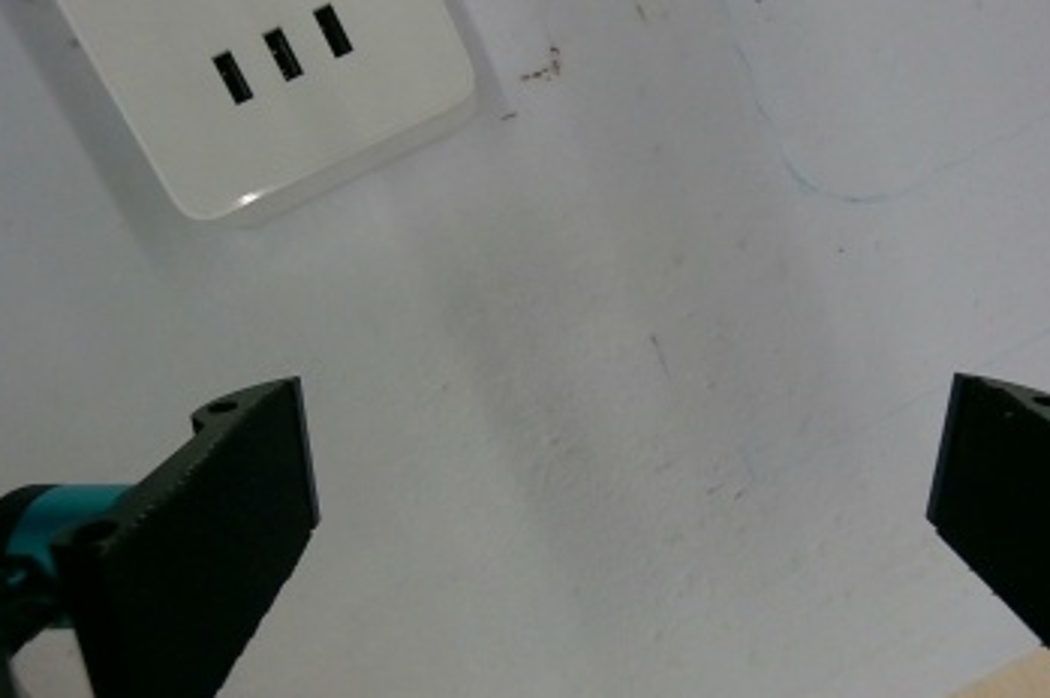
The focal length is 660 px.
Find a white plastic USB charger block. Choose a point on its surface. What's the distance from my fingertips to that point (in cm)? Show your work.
Where the fingertips would meet: pixel (601, 398), depth ≈ 11.2 cm
White plastic USB charger block: pixel (278, 94), depth ≈ 16.5 cm
Ahead = object depth − fingertip depth = 16.5 − 11.2 = 5.3 cm
Right of the fingertips ≈ -7.8 cm
Down from the fingertips ≈ -7.4 cm
Total distance = √(ahead² + right² + down²) = √(5.3² + (-7.8)² + (-7.4)²) = 12.0 cm
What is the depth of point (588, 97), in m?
0.202
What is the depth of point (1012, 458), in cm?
8.2
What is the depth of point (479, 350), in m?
0.211
